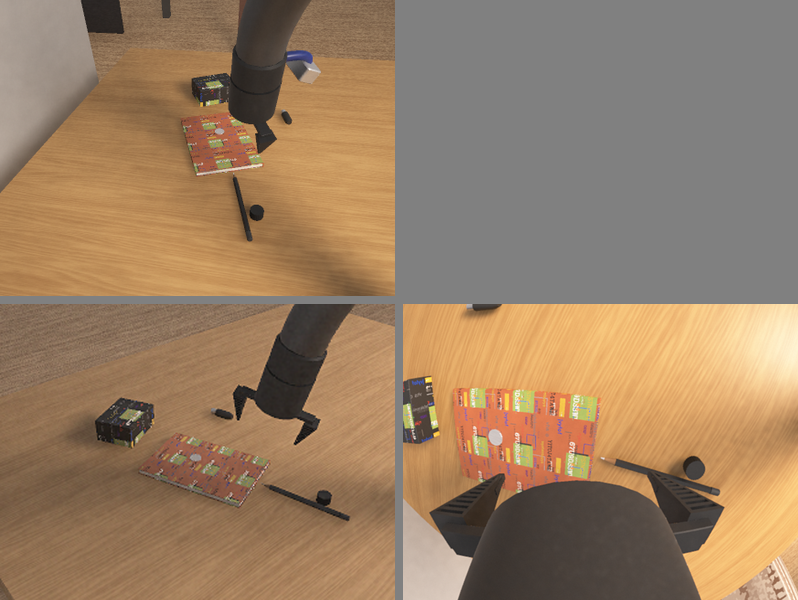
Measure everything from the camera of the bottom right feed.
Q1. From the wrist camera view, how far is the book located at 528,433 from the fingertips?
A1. 108 millimeters

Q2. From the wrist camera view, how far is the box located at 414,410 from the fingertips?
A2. 252 millimeters

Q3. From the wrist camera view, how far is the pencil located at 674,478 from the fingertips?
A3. 127 millimeters

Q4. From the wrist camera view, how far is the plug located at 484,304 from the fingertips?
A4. 208 millimeters

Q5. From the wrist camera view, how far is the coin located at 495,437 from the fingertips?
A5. 141 millimeters

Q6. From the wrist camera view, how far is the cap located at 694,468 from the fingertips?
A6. 131 millimeters

